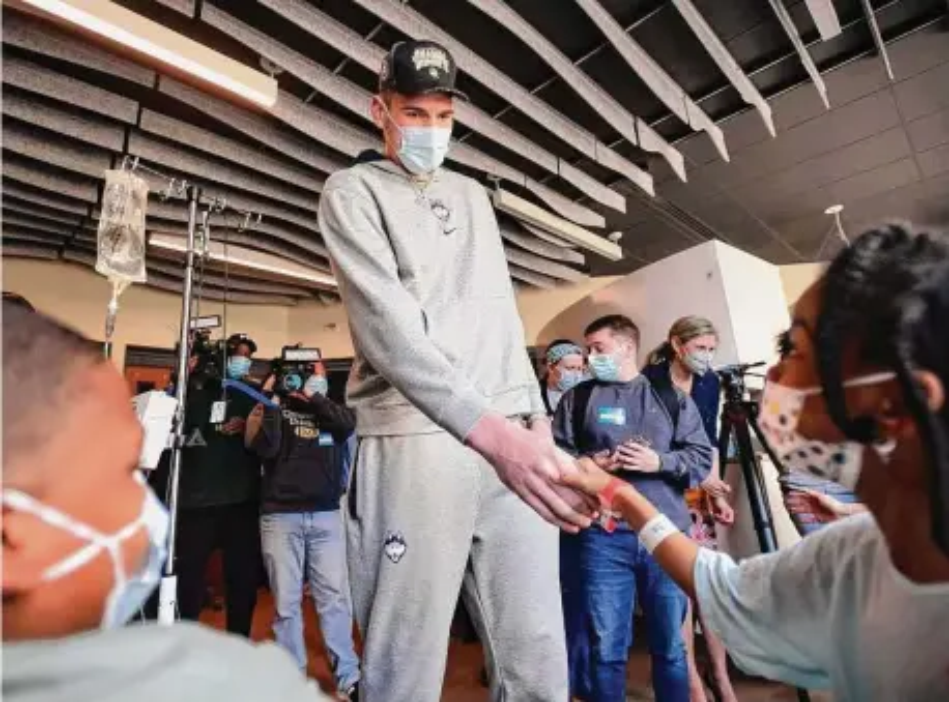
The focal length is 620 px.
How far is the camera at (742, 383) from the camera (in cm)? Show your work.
Edge pixels: (716, 371), (765, 371)
Physical span ≈ 19.4 cm
Apparent span = 765 - 716 = 49 px
Depth = focal length * physical span / apparent span = 620 * 19.4 / 49 = 245.5 cm
